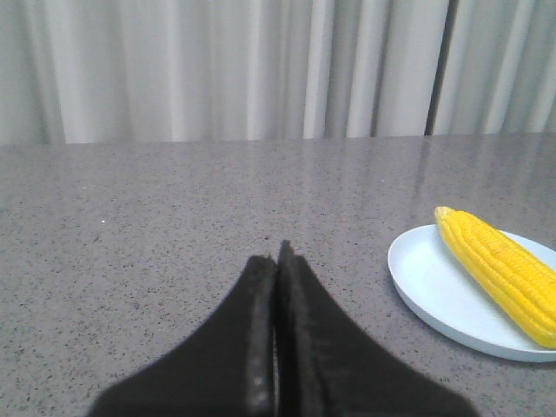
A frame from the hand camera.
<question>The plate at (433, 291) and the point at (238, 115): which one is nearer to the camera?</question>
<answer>The plate at (433, 291)</answer>
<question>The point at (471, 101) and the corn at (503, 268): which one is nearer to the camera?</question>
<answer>The corn at (503, 268)</answer>
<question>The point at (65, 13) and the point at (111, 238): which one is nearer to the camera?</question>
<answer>The point at (111, 238)</answer>
